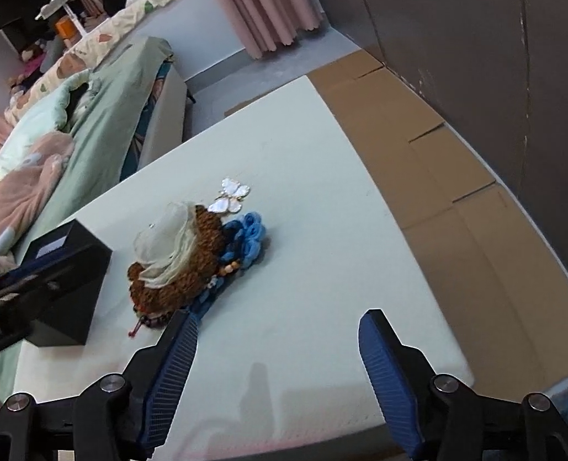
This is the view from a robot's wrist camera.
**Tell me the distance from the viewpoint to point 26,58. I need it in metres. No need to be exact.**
It's roughly 1.85 metres from the lens.

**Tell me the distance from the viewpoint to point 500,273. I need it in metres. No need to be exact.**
It's roughly 0.57 metres from the lens.

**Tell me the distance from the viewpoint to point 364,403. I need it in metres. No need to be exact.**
It's roughly 0.15 metres from the lens.

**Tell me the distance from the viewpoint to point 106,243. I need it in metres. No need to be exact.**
It's roughly 0.36 metres from the lens.

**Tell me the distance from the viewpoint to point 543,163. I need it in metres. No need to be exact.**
It's roughly 0.48 metres from the lens.

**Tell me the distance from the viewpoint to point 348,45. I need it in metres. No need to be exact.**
It's roughly 1.40 metres from the lens.

